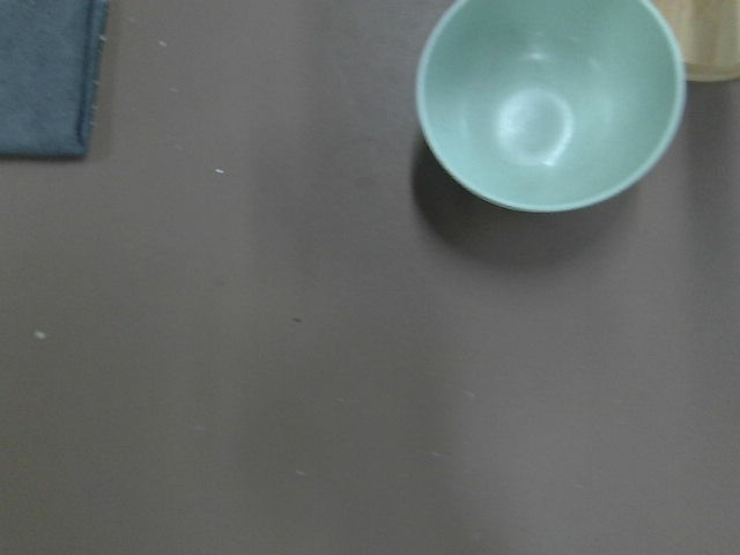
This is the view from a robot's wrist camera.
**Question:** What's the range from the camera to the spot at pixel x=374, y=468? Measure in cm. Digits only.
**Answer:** 32.2

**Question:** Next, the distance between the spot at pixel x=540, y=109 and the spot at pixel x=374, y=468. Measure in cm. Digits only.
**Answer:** 24.0

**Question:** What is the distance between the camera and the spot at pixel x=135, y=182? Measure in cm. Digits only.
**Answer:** 36.1

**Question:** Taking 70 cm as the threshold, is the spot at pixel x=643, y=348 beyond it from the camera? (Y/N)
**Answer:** N.

